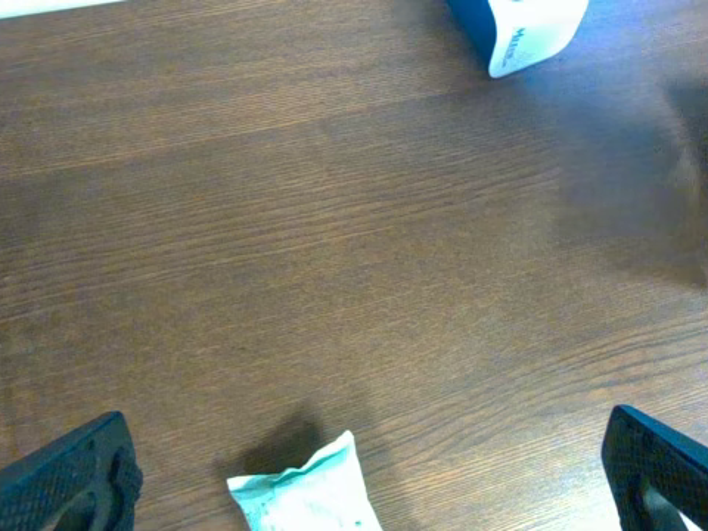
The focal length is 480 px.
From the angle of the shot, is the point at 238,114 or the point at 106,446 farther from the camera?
the point at 238,114

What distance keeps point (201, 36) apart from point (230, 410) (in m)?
0.31

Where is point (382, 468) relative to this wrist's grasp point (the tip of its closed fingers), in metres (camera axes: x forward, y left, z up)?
(0.230, -0.017, -0.104)

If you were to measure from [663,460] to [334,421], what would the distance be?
0.28 m

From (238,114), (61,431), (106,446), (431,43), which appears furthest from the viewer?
(431,43)

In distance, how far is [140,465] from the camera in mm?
319

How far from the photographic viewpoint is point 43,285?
34.8 centimetres

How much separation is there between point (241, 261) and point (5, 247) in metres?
0.17

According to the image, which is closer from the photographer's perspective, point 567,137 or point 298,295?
point 298,295

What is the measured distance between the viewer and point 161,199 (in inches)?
14.57

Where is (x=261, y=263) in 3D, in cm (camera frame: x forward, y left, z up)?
(36.0, 6.8, 0.2)

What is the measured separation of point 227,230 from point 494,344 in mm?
217

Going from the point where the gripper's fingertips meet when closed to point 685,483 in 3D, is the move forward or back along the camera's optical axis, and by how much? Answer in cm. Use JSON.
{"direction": "back", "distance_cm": 2.6}

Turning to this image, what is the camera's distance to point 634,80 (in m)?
0.42

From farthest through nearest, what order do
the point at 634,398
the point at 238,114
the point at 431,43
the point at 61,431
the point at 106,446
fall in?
the point at 431,43 > the point at 238,114 > the point at 634,398 > the point at 61,431 > the point at 106,446

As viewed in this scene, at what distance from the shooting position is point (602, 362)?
0.35 meters

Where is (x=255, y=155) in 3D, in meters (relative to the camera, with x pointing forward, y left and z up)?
(0.384, 0.078, 0.087)

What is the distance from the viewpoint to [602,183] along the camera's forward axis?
0.39 meters

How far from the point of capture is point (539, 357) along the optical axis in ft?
1.15

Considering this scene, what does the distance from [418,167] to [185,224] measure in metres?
0.19

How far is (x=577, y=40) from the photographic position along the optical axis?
43.2cm

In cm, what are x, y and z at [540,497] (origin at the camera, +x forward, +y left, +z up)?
(32.4, -12.9, -16.1)

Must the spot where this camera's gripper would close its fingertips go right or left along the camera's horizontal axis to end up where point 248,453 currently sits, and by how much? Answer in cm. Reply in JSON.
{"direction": "left", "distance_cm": 7.3}

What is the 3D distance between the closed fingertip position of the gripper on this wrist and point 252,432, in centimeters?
25.6

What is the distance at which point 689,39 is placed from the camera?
17.32 inches

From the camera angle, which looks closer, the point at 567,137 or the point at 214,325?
the point at 214,325

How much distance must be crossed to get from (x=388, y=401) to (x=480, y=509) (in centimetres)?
9.4
